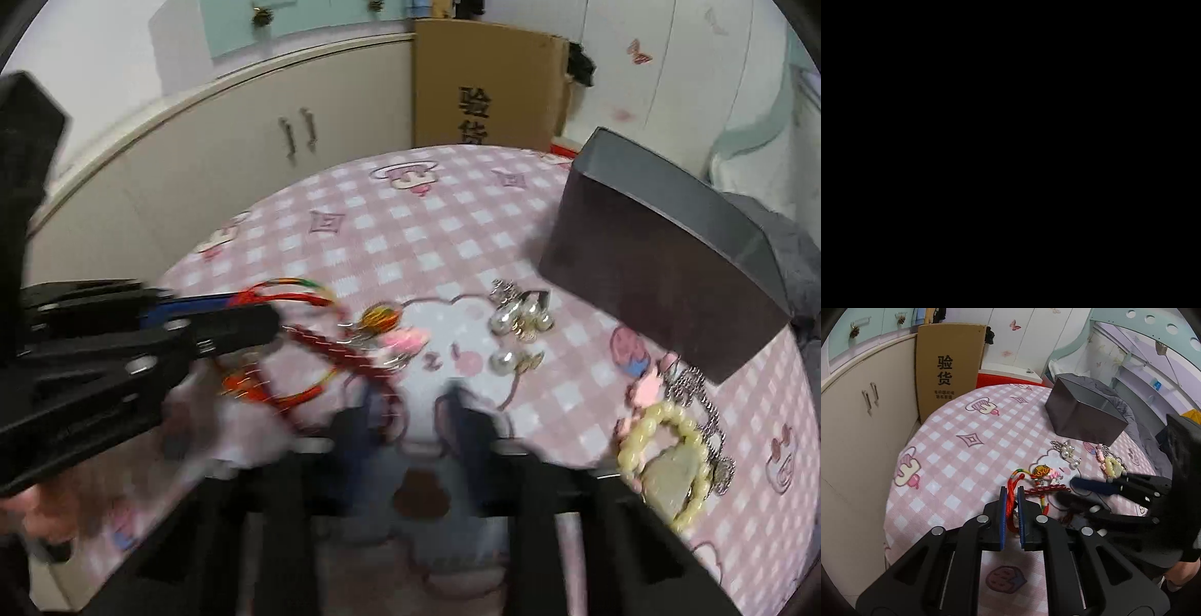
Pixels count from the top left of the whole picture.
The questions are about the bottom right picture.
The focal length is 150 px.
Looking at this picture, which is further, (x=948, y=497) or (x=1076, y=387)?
(x=1076, y=387)

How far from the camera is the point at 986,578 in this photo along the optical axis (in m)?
0.083

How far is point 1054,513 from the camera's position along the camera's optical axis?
13.7 cm

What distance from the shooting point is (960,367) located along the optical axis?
793 millimetres

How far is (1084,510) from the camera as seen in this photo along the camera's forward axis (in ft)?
0.374

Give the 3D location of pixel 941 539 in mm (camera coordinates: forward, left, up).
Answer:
(58, 35, -43)

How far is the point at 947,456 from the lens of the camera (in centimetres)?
14.7

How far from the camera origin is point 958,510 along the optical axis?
4.52 inches

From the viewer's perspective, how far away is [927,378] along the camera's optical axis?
781 mm

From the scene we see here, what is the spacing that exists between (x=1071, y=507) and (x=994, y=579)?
0.097m

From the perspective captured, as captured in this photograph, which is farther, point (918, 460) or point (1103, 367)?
point (1103, 367)

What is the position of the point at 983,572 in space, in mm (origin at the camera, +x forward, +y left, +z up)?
(86, 22, -92)

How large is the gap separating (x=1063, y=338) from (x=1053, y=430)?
5.617 ft

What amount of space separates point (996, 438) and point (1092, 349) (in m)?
2.032

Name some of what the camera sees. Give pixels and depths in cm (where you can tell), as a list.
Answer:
- red cord bracelet (1014, 483)
- pink checked table (968, 449): 16.1 cm
- dark grey box (1085, 417): 19.8 cm
- cardboard carton (949, 369): 78.2 cm

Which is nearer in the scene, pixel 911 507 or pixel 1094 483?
pixel 911 507

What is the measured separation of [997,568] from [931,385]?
1.088 metres

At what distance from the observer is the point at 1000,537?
0.224 feet
